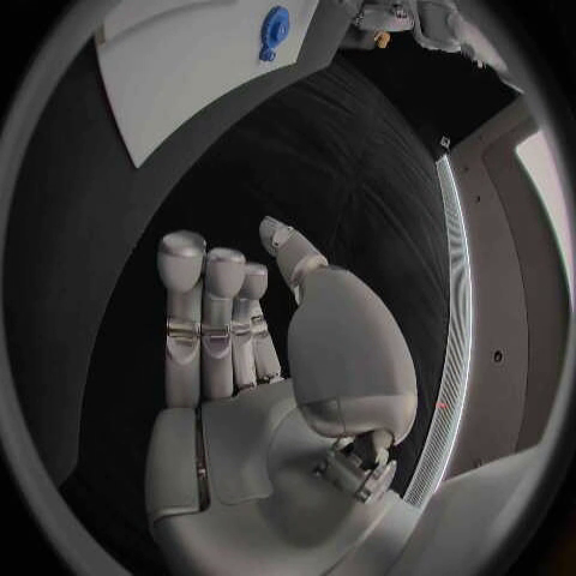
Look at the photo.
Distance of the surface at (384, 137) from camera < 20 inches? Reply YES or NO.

NO

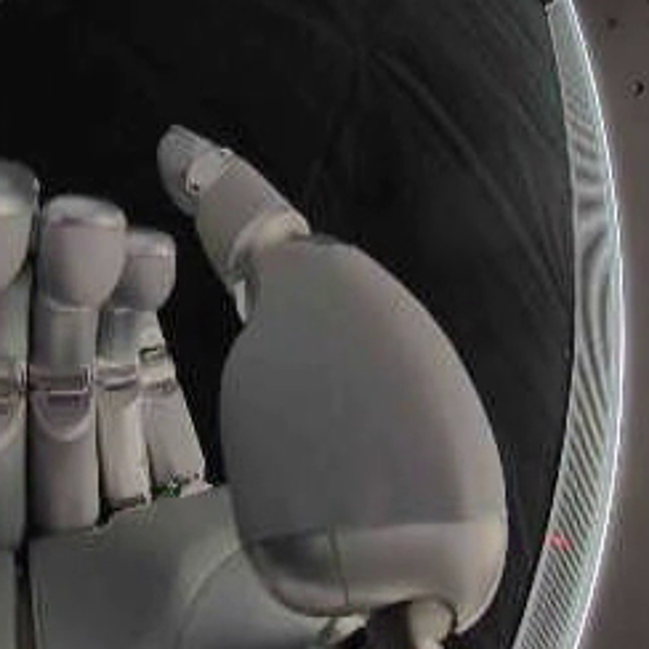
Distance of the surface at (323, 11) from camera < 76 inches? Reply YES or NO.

YES

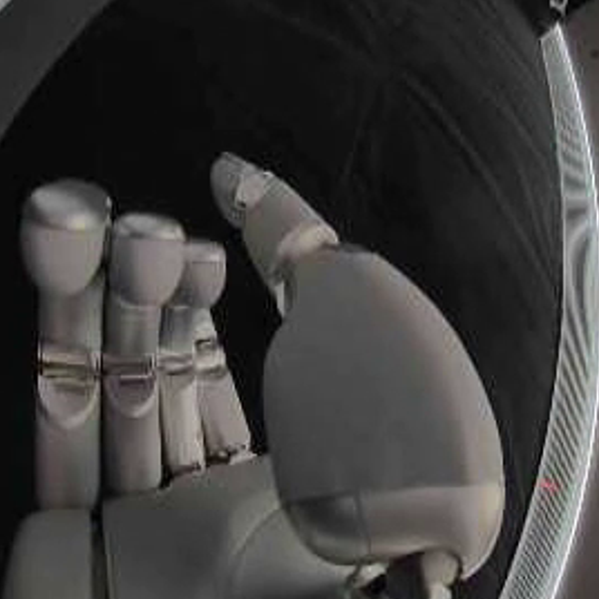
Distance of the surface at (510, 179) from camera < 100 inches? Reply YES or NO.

YES

